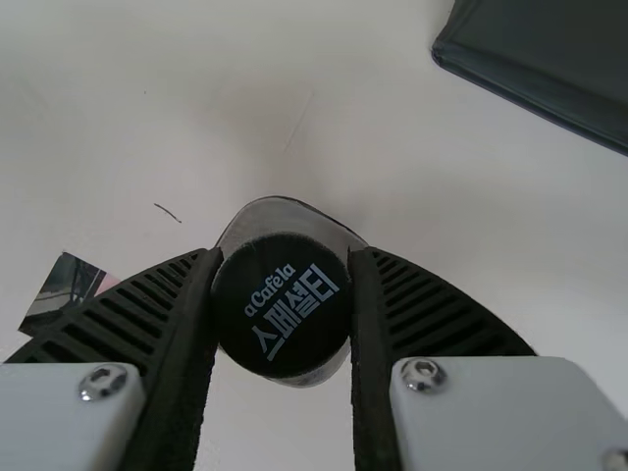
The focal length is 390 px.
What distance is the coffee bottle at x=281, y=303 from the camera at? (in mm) about 94 millimeters
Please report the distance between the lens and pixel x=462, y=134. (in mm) about 277 millimeters
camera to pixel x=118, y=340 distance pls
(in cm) about 7.6 centimeters
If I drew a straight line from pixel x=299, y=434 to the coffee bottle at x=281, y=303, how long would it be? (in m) about 0.200 meters
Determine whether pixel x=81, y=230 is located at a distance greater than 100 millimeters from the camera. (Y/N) Y
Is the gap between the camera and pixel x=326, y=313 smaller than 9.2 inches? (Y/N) Y
